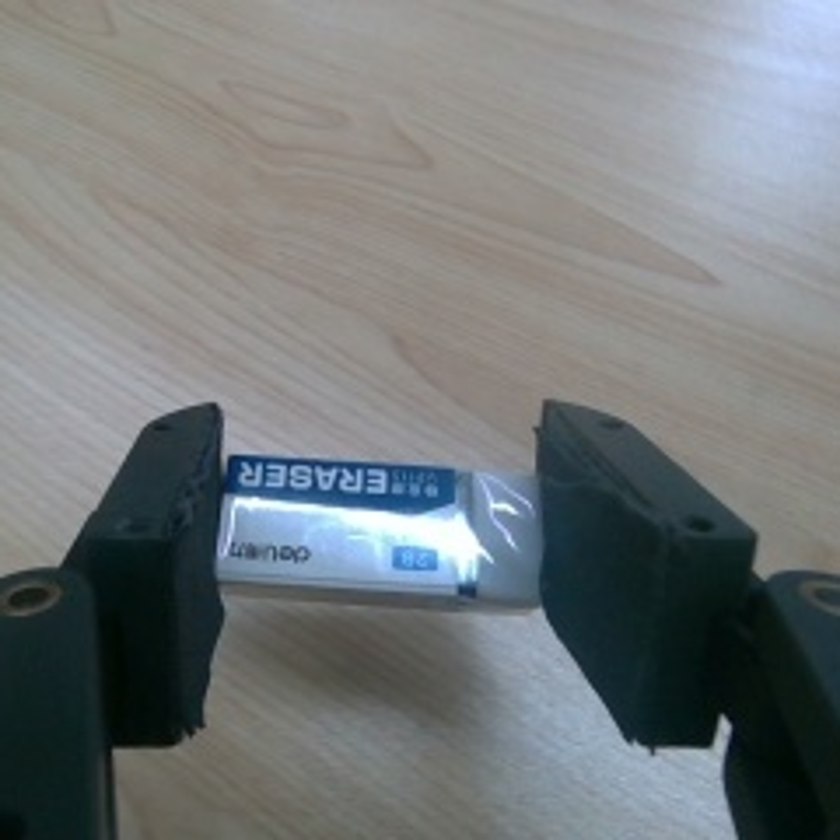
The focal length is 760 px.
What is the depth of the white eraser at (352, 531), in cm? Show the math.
Actual size ~ 3.7 cm
Edge pixels: (223, 522), (541, 545)
Size in pixels = sqrt((541 - 223)**2 + (545 - 522)**2) = 319 px
Depth = focal length * actual size / size in pixels = 760 * 3.7 / 319 = 8.8 cm
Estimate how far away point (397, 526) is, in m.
0.09
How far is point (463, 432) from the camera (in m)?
0.16
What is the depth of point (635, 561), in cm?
7.4
